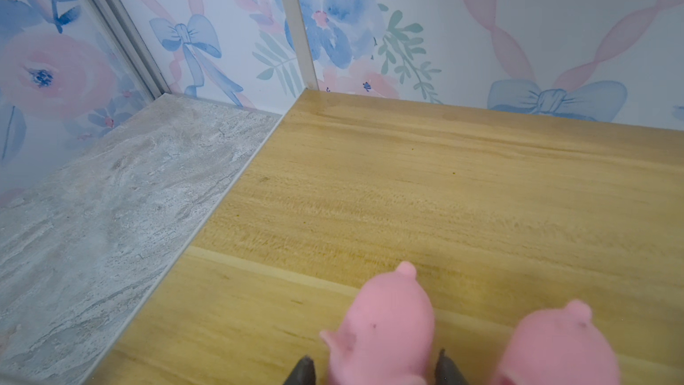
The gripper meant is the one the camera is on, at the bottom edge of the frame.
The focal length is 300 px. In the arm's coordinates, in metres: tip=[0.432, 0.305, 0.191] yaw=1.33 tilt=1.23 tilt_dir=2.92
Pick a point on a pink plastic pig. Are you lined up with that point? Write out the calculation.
Pink plastic pig: at (381, 345)
Going straight down, the gripper lands at: (371, 373)
Gap right in the picture ≈ 0.003 m
Gap up in the picture ≈ 0.003 m
Picture right, in the arm's axes = (cos(yaw), sin(yaw)) = (cos(1.33), sin(1.33)) = (0.238, 0.971)
Picture up, in the arm's axes = (-sin(yaw), cos(yaw)) = (-0.971, 0.238)
Move = gap right × picture right + gap up × picture up = 0.003 × (0.238, 0.971) + 0.003 × (-0.971, 0.238) = (-0.002, 0.004) m
Goal = tip + move = (0.432, 0.305) + (-0.002, 0.004) = (0.430, 0.309) m
Distance to move = √((-0.002)² + 0.004²) = 0.004 m
Lined up (within 0.02 m)? 0.004 < 0.02, so yes
